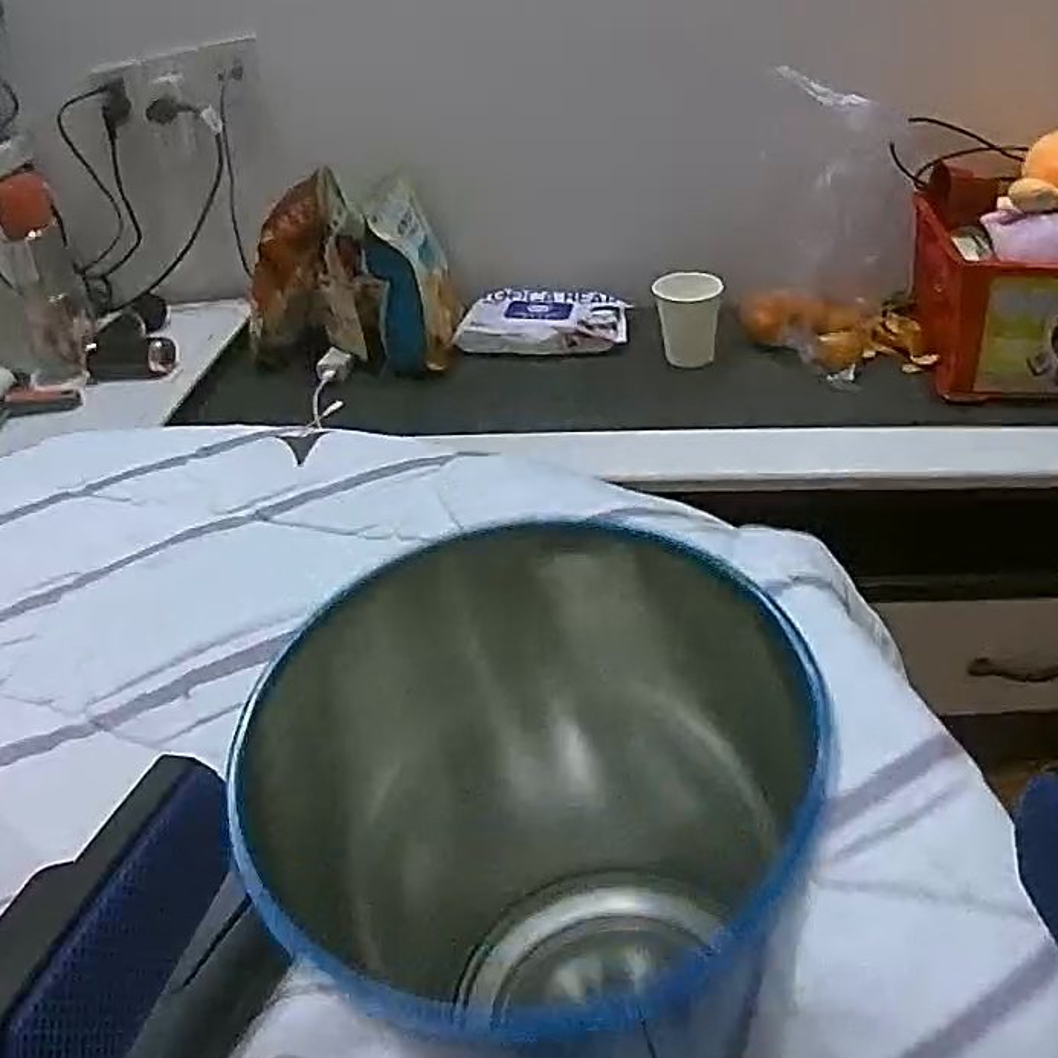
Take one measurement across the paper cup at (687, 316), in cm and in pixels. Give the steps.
True span ~ 10.5 cm
Edges: (687, 272), (687, 368)
Span in the image = 368 - 272 = 96 px
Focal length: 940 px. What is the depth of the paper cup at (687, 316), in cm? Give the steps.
Distance = focal length * true span / span in the image = 940 * 10.5 / 96 = 102.8 cm
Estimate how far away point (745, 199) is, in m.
1.036
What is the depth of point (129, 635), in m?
0.264
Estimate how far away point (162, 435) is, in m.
0.359
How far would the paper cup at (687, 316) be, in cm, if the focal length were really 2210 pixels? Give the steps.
Distance = focal length * true span / span in the image = 2210 * 10.5 / 96 = 241.7 cm
